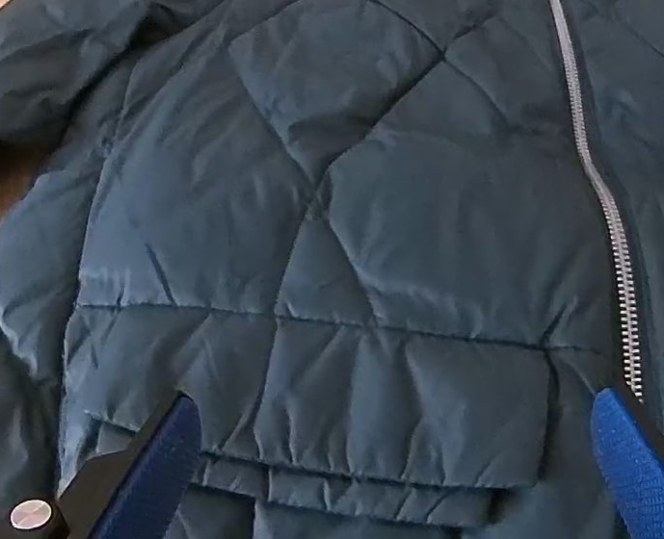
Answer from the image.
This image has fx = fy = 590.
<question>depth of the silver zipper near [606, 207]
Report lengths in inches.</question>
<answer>7.9 in</answer>
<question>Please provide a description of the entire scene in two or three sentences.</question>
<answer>A dark teal quilted garment with stitched seams and a flap near the bottom fills nearly the whole view, and a silver zipper runs down its right side. Two blue-padded gripper fingers extend into the frame from the lower left and lower right corners. A small patch of brown surface is visible at the left edge.</answer>
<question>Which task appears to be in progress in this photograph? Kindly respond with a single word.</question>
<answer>Folding</answer>
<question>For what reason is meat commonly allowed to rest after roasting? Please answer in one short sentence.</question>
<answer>Resting helps the meat retain its juices when it is carved.</answer>
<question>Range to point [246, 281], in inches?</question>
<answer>7.6 in</answer>
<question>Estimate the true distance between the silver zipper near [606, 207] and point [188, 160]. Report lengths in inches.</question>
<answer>6.3 in</answer>
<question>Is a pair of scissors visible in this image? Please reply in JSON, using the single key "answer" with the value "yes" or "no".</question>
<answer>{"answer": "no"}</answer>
